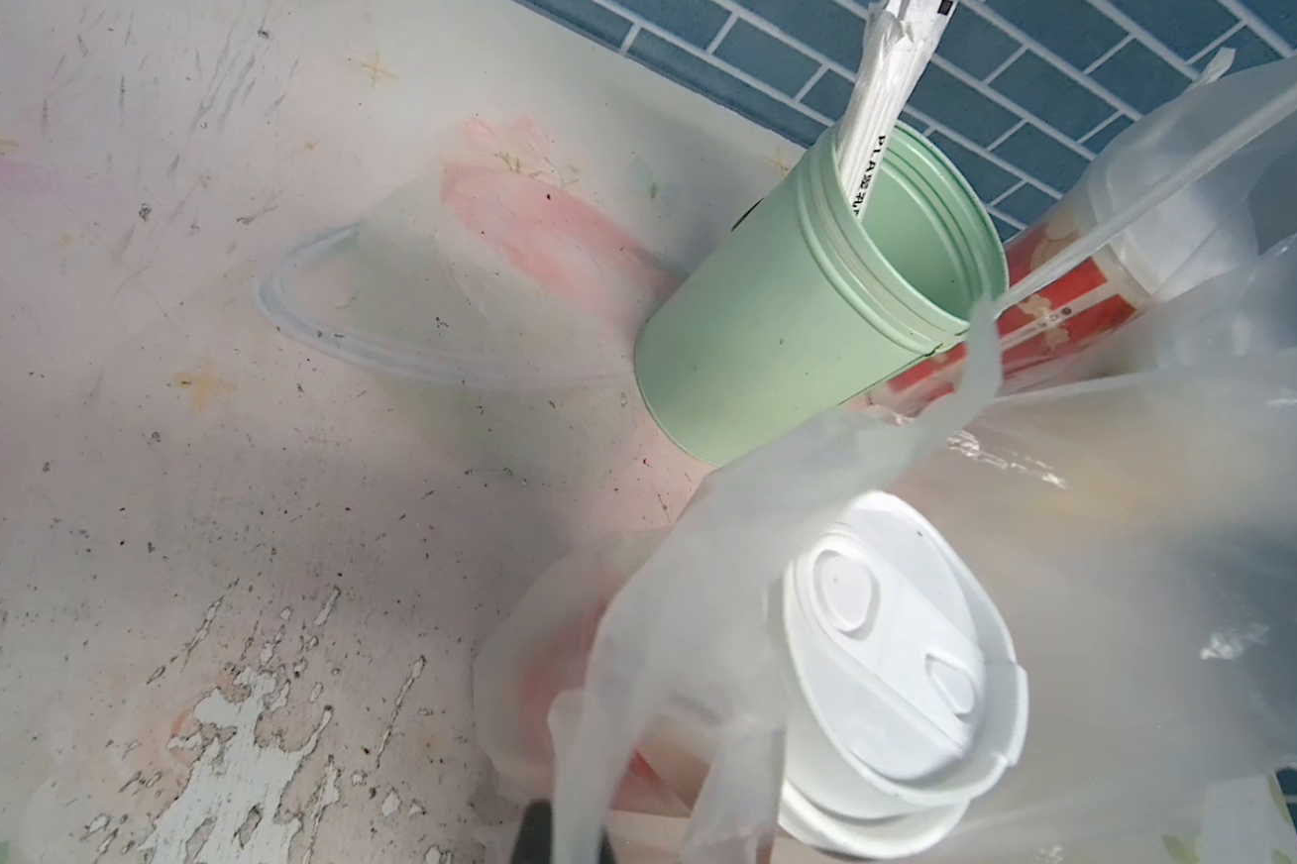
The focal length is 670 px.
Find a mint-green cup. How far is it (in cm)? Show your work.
Pixel: (822, 299)
Edge pixels: (735, 228), (890, 376)
Size in pixels = √((890 − 735)² + (376 − 228)²) = 214 px
Actual size ≈ 9.4 cm
Depth = focal length × actual size ÷ size in pixels = 670 × 9.4 ÷ 214 = 29.4 cm
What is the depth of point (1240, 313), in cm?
28.0
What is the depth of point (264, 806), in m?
0.246
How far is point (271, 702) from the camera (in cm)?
25.8
